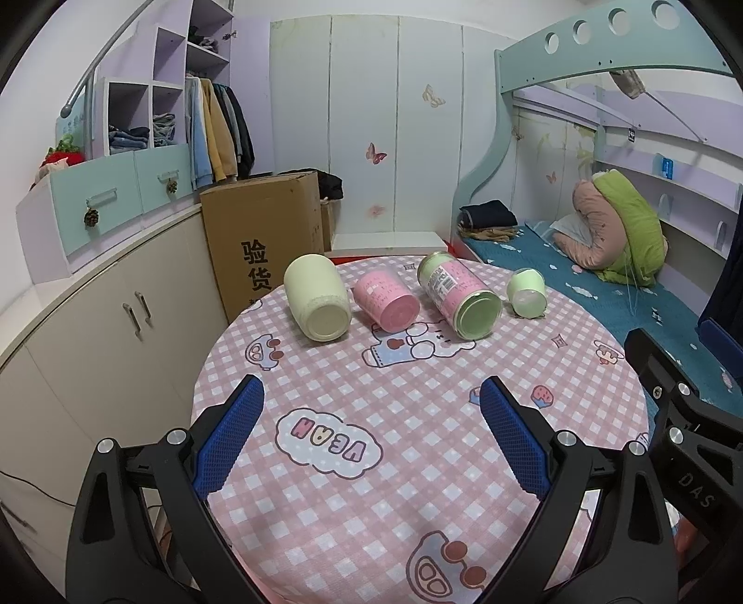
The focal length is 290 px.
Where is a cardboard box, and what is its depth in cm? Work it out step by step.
Pixel: (329, 210)
Edge pixels: (329, 200), (329, 251)
Span in the image = 251 - 200 = 51 px
Actual span: about 27.0 cm
Distance = focal length * actual span / span in the image = 290 * 27.0 / 51 = 153.5 cm
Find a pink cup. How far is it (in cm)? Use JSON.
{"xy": [383, 296], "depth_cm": 33.1}
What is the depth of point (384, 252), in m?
1.494
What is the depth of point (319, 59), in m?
1.182
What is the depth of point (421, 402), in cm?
25.4
